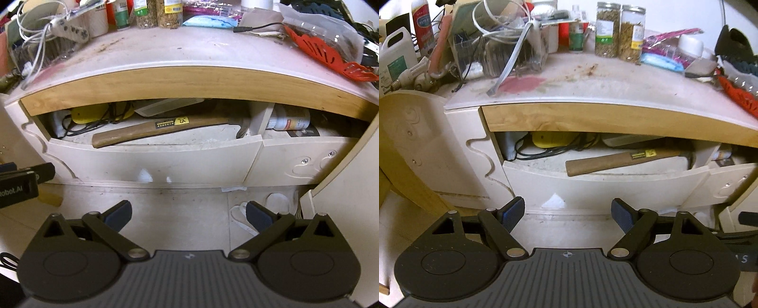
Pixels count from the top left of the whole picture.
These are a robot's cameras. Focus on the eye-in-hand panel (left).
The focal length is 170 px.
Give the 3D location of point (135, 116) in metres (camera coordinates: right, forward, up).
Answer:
(-0.125, 0.389, 0.100)

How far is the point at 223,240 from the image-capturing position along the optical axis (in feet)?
1.336

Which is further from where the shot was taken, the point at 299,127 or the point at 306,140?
the point at 299,127

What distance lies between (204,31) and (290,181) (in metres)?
0.403

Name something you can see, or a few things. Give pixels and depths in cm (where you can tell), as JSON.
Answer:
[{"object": "wooden-handled hammer", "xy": [151, 131], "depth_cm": 33.6}, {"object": "power strip", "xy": [71, 30], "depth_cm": 23.1}, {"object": "white bottle", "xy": [291, 120], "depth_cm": 31.9}, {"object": "black cord", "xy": [112, 112]}]

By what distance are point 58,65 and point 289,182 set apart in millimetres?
596

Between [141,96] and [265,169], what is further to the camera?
[265,169]

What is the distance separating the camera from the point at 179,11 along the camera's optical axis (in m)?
0.291

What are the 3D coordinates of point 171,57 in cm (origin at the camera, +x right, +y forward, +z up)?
(-2.3, 19.7, 12.9)

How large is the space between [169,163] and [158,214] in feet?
0.560

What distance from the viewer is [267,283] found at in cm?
3.9

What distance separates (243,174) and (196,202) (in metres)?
0.156

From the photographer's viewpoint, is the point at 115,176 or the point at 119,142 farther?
the point at 115,176

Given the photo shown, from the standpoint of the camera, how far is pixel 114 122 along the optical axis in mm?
378

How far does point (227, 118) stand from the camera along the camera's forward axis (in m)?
0.353

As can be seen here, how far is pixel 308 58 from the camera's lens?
9.17 inches

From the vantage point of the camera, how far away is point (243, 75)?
19.8 cm

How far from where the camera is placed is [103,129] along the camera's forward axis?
376 mm
